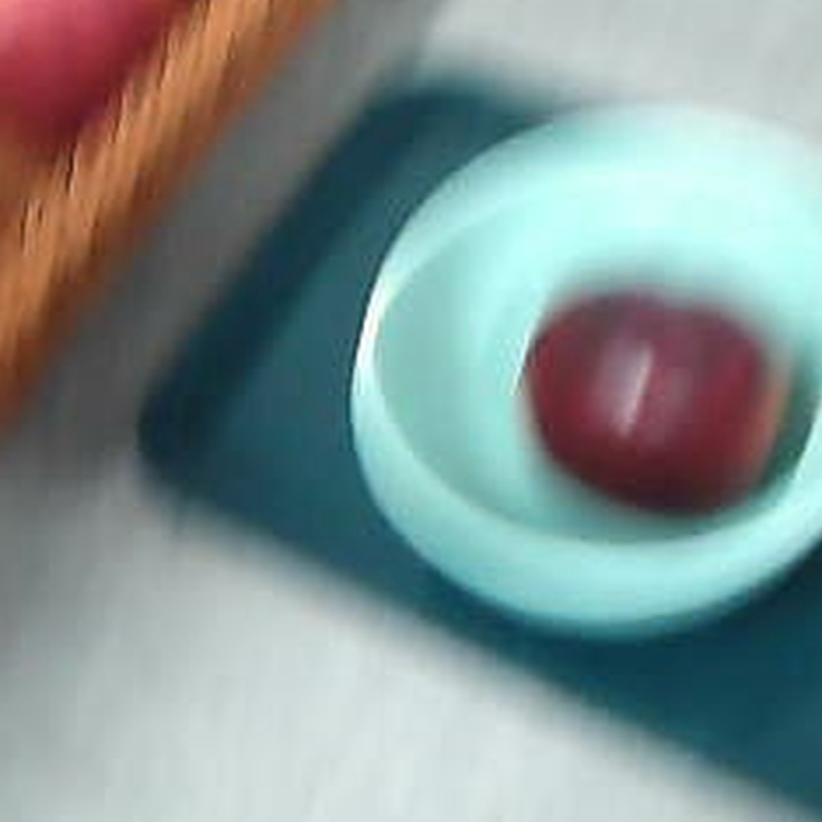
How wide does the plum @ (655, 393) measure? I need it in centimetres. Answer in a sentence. The plum @ (655, 393) has a width of 6 cm.
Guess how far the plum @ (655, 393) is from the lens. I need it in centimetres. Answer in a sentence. The distance between the lens and the plum @ (655, 393) is 35 cm.
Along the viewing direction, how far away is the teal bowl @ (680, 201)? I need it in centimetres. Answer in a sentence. The teal bowl @ (680, 201) appears at a camera distance of 38 cm.
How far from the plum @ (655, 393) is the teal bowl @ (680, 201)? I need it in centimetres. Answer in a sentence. The segment joining the teal bowl @ (680, 201) and the plum @ (655, 393) has a length of 6 cm.
